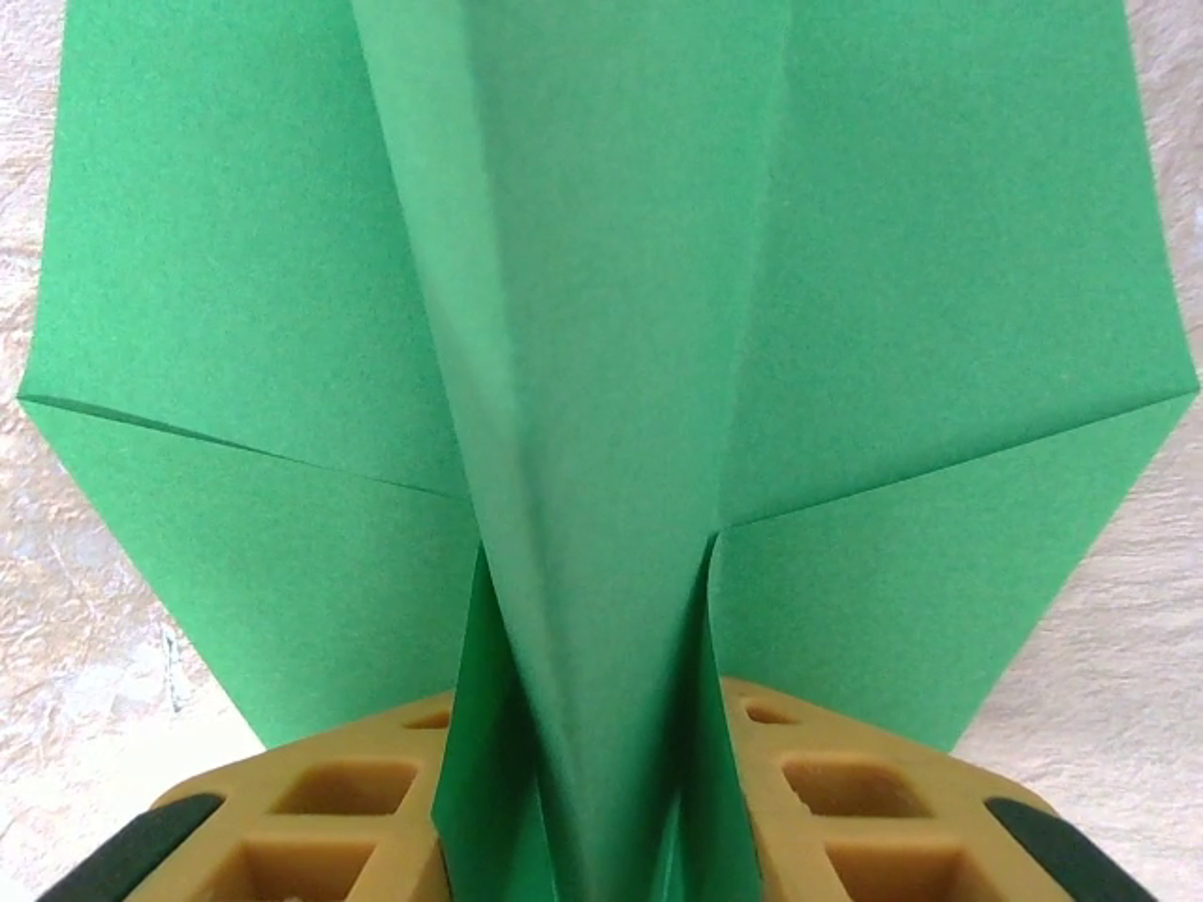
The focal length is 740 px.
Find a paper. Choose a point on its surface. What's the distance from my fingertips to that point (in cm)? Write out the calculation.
Where the fingertips would meet: at (602, 713), depth ≈ 9.4 cm
Paper: at (608, 292), depth ≈ 6.8 cm
Forward = object depth − fingertip depth = 6.8 − 9.4 = -2.6 cm
Right of the fingertips ≈ 0.0 cm
Down from the fingertips ≈ -4.8 cm
Straight-line distance = √(forward² + right² + down²) = √((-2.6)² + 0.0² + (-4.8)²) = 5.5 cm
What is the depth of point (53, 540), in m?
0.09
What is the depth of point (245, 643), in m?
0.09
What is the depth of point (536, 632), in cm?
7.1
